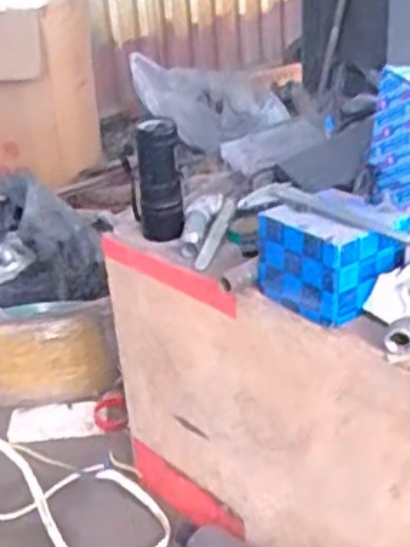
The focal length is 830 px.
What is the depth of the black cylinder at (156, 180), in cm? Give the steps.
Edge pixels: (157, 118), (162, 242)
Physical size: about 14.9 cm
Apparent size = sqrt((162 - 157)^2 + (242 - 118)^2) = 124 px
Distance = focal length * physical size / apparent size = 830 * 14.9 / 124 = 99.7 cm
